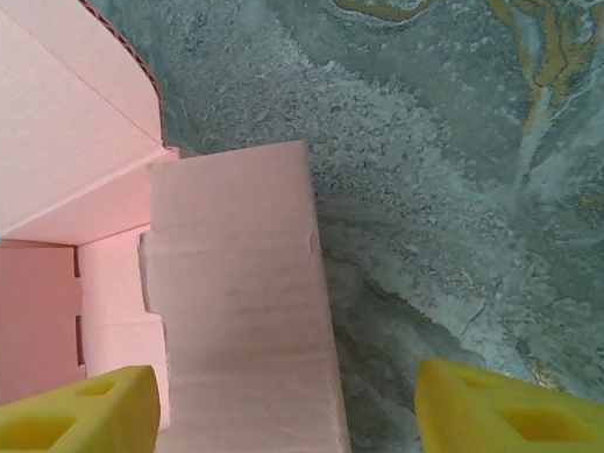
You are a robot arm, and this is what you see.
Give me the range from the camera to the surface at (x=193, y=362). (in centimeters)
approx. 10.3 cm
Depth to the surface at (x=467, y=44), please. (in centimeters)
approx. 10.9 cm
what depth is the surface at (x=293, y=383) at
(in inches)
approx. 3.9 in
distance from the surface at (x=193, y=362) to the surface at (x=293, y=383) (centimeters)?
approx. 2.3 cm
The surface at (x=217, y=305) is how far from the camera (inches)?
approx. 4.1 in
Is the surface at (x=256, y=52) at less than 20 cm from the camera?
yes
